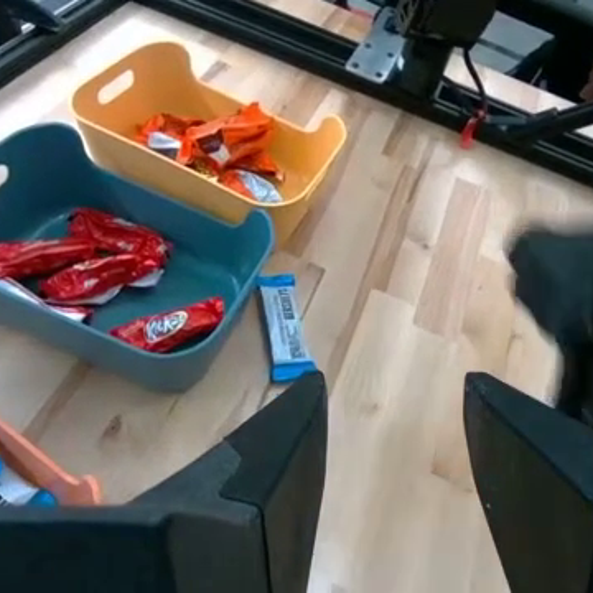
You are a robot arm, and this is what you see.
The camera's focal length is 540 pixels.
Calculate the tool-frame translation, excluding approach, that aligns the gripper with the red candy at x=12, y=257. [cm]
24.6 cm left and 4.2 cm down
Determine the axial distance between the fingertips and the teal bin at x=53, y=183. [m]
about 0.323 m
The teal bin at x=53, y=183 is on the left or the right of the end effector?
left
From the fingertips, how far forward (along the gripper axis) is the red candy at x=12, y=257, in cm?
about 26.0 cm
